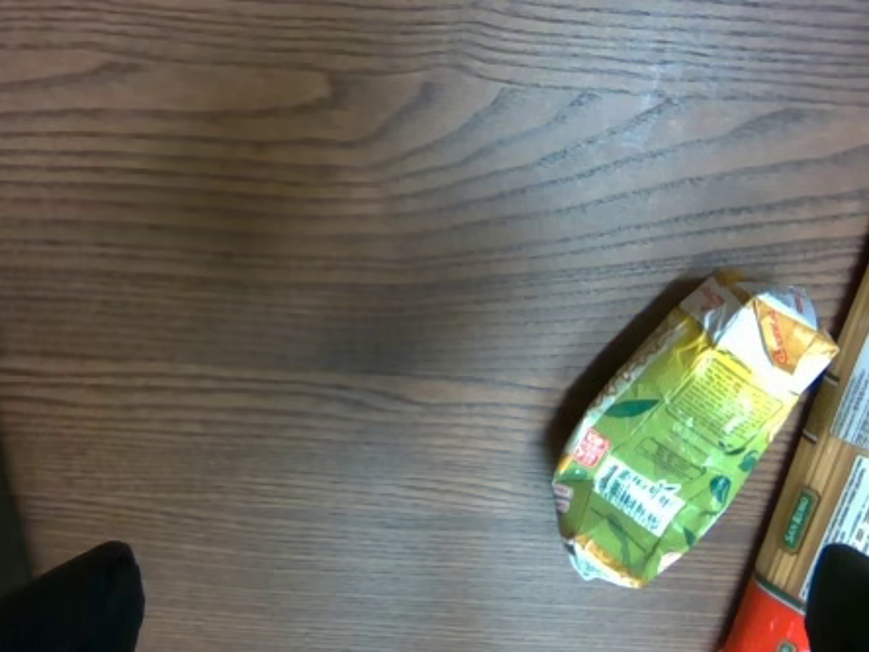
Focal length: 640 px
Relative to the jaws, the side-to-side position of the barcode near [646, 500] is 7.5 cm right.
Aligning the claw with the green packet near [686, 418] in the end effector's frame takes 8.5 cm right and 5.7 cm down.
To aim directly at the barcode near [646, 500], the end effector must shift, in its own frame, down.
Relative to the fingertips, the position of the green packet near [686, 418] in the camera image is higher.
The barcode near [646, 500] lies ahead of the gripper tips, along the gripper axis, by 13.8 cm.
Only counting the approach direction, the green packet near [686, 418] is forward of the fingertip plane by 13.8 cm.
